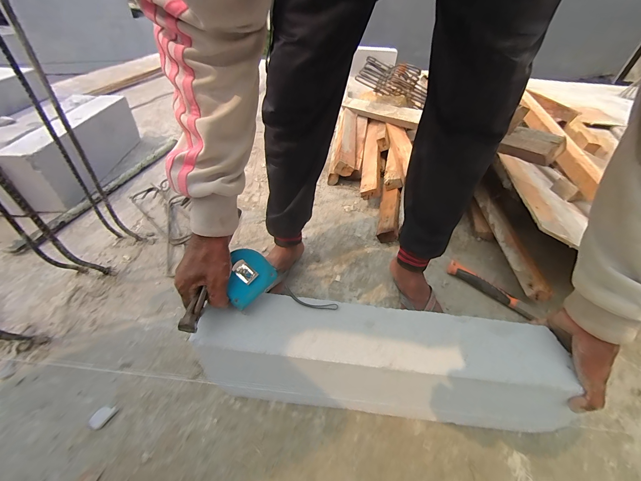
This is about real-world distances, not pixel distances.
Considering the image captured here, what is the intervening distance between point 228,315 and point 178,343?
25.4cm

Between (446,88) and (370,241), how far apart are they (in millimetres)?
480

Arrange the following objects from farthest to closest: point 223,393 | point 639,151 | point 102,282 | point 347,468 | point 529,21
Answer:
point 102,282 > point 223,393 > point 347,468 > point 529,21 > point 639,151

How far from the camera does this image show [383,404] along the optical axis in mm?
459

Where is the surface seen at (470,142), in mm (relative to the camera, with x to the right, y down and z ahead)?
(244, -160, 439)

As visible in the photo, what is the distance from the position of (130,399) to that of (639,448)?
0.922 metres

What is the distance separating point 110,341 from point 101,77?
231.3 centimetres

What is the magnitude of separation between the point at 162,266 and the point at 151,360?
0.257 m

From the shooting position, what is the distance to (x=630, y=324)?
321 mm

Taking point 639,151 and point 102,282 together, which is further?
point 102,282

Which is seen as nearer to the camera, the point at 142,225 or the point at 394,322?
the point at 394,322

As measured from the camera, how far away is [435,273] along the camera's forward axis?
744 millimetres

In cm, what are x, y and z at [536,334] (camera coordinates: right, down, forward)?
(32.7, 14.3, 40.9)

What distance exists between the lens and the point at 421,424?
0.497 m

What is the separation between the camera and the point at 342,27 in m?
0.390

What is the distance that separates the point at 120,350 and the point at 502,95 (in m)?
0.815

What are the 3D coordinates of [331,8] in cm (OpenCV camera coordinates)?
(1.5, -31.8, 37.0)

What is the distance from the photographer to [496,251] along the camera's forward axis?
0.825 meters

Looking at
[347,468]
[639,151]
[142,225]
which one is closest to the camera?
[639,151]

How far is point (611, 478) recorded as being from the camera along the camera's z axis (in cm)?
45.4

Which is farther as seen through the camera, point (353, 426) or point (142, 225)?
point (142, 225)

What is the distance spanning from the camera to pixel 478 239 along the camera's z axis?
2.839 ft

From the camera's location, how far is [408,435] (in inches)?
19.03
